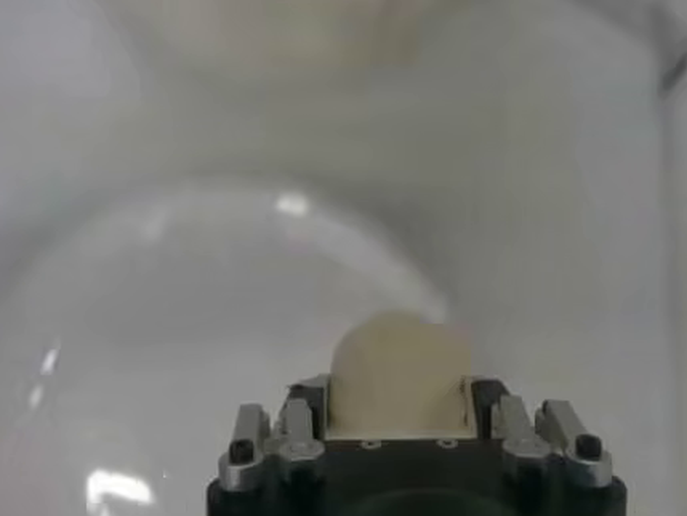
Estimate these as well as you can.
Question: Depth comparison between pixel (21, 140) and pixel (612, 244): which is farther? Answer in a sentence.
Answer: Pixel (612, 244) is deeper.

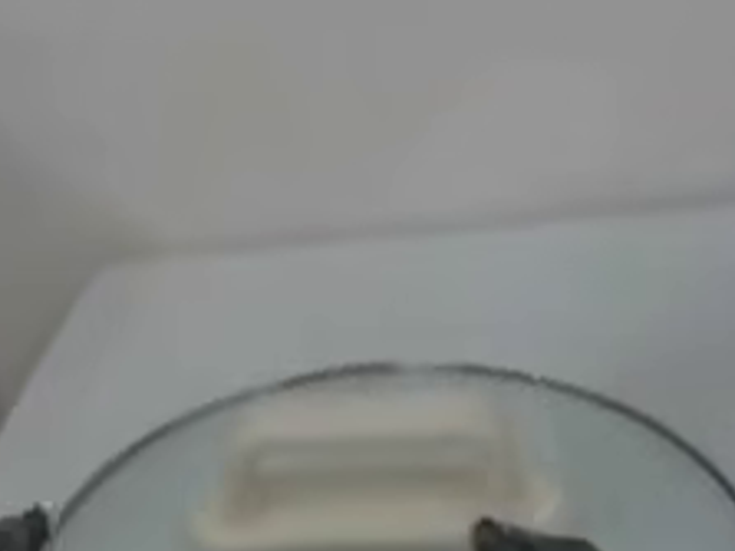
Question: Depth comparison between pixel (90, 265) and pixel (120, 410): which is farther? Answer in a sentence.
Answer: Pixel (90, 265) is deeper.

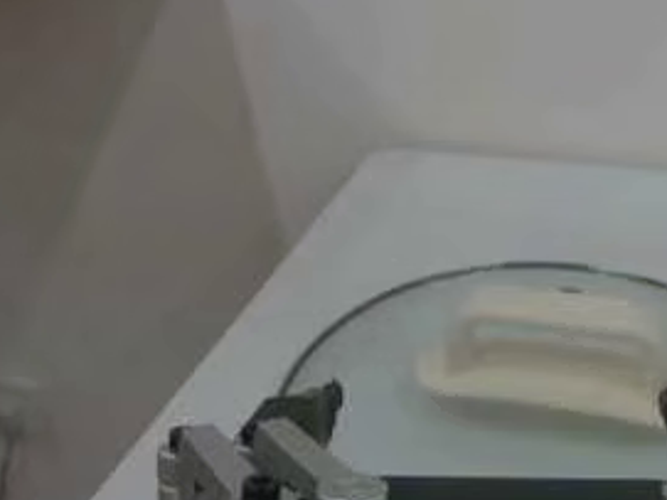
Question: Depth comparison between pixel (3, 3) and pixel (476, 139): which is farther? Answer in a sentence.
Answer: Pixel (3, 3) is deeper.

